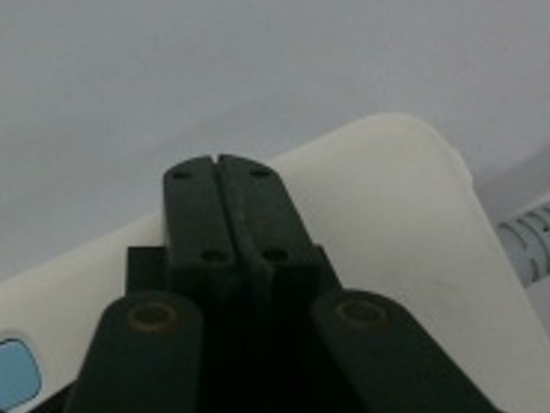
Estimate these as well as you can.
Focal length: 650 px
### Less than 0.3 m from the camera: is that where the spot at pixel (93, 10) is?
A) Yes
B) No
A

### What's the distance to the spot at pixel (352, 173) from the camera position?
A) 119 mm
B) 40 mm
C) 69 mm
A

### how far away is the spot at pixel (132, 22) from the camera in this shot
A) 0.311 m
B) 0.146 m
B

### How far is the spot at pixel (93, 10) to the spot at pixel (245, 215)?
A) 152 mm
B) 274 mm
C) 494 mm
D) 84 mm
D

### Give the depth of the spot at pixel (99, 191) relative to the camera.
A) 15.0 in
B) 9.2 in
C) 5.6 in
C

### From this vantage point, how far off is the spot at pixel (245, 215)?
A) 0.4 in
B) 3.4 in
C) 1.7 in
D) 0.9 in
B

